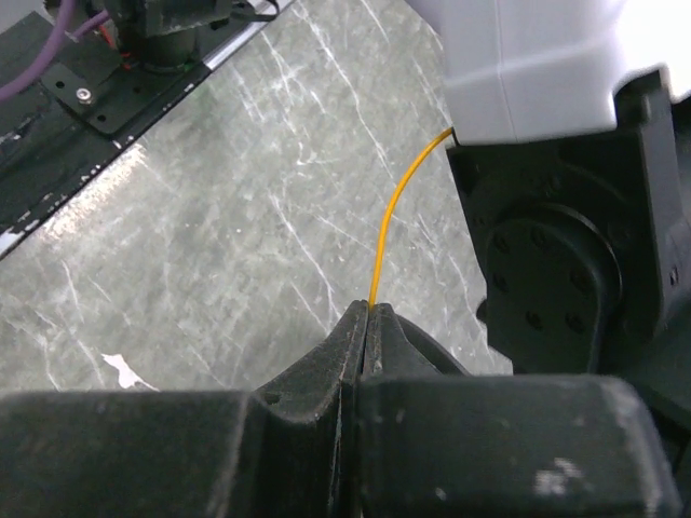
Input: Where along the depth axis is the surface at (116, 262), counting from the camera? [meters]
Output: 0.412 m.
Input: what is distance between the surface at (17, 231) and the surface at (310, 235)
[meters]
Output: 0.237 m.
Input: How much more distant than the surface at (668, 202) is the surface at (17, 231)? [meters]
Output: 0.300 m.
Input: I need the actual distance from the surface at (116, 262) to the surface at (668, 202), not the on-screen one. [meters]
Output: 0.411 m.
